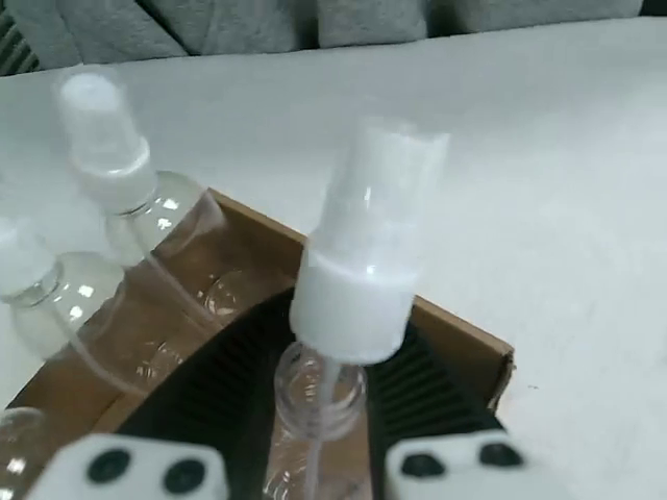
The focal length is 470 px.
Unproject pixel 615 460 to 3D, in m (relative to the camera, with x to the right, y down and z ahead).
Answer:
(0.108, 0.084, 0.187)

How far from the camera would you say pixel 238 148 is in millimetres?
325

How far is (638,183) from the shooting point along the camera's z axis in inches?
9.82

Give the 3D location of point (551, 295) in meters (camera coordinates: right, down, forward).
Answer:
(0.100, 0.022, 0.227)

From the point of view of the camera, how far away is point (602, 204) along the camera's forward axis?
247 millimetres

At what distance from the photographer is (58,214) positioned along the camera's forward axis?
1.098 ft

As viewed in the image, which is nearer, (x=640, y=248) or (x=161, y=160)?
(x=640, y=248)

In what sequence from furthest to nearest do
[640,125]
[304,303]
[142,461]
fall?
[640,125] → [304,303] → [142,461]

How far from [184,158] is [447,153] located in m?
0.180

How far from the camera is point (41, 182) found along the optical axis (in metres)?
0.356

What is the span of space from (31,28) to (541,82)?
398 mm

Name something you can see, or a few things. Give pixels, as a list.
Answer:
- clear bottle [314, 391]

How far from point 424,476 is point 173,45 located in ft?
1.344

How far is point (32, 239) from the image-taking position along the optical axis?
145mm

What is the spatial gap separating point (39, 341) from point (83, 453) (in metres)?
0.109

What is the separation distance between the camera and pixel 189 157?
1.086ft

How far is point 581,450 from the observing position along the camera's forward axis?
0.191 metres

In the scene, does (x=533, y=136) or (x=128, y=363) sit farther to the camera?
(x=533, y=136)
